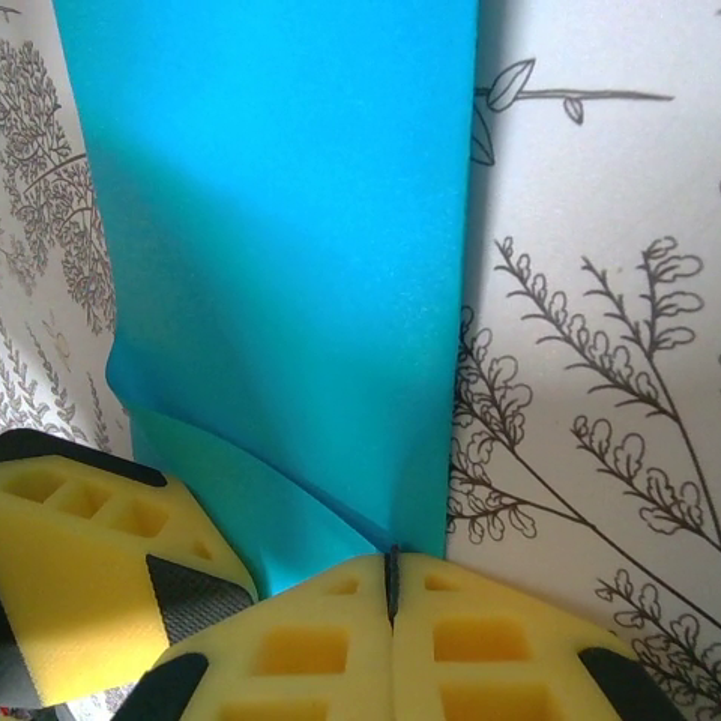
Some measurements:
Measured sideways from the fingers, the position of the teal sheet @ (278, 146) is 0.6 inches left.
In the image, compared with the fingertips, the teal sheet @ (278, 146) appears higher.
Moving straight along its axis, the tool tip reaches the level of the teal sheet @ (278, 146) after 0.8 inches.
